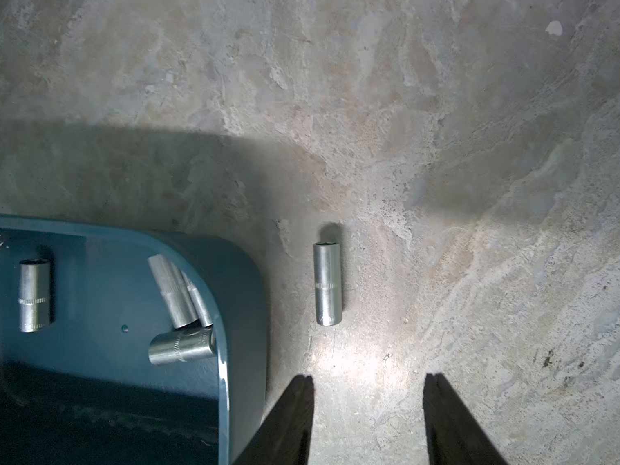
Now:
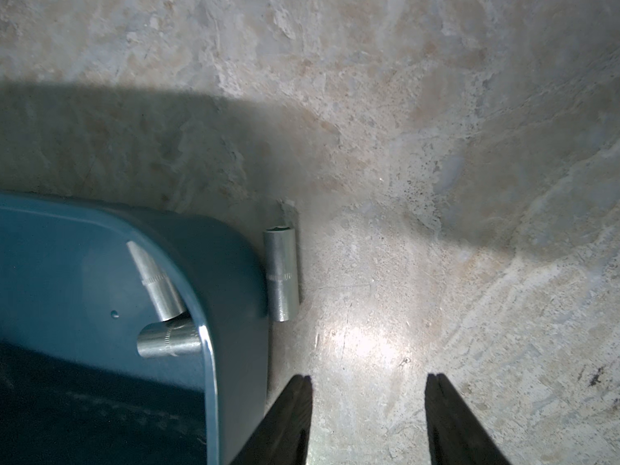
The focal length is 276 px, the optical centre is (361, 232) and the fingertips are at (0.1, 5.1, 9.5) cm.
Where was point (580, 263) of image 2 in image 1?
[525, 262]
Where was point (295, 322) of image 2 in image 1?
[290, 326]
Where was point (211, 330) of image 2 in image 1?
[225, 334]
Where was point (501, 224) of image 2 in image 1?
[460, 233]
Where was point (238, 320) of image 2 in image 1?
[244, 325]
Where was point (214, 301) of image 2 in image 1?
[226, 309]
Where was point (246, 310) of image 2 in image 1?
[250, 316]
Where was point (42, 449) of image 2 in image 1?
[53, 458]
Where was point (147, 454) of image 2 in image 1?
[153, 457]
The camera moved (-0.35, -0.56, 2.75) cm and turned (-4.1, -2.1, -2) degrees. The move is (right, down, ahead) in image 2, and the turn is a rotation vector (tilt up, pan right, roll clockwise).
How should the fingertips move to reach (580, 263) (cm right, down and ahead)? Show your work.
In image 1: (525, 262)
Lens distortion: small
Corrected for the turn = (525, 262) rotated by (4.1, 2.1, 2) degrees = (537, 249)
Shift in x = 537 - 580 = -43 px
Pixels from centre = 537 - 361 = 176 px
Depth = (focal length · move right - pixels from centre · move ahead) / shift = (276 · (-0.35) - 176 · 2.75) / (-43) = (-96.6 - 484) / (-43) = -580.6 / (-43) = 13.5 cm
Right of the camera = (x - centre x) · depth / focal length = (580 - 361) · 13.5 / 276 = 10.7 cm
Down from the camera = (y - centre y) · depth / focal length = (263 - 232) · 13.5 / 276 = 1.5 cm
From the fingertips = (right, down, depth) - fingertips = (10.7, 1.5, 13.5) - (0.1, 5.1, 9.5) = (10.6, -3.6, 4.0) cm
Between the fingers? no
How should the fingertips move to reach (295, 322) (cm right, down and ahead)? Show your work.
In image 1: (290, 326)
Lens distortion: small
Corrected for the turn = (290, 326) rotated by (4.1, 2.1, 2) degrees = (299, 301)
Shift in y = 301 - 322 = -21 px
Pixels from centre = 301 - 232 = 69 px
Depth = (focal length · move down - pixels from centre · move ahead) / shift = (276 · (-0.56) - 69 · 2.75) / (-21) = (-154.56 - 189.75) / (-21) = -344.31 / (-21) = 16.4 cm
Right of the camera ≈ -3.9 cm
Down from the camera ≈ 5.0 cm
From the fingertips = (right, down, depth) - fingertips = (-3.9, 5.0, 16.4) - (0.1, 5.1, 9.5) = (-4.0, -0.1, 6.9) cm
Between the fingers? no
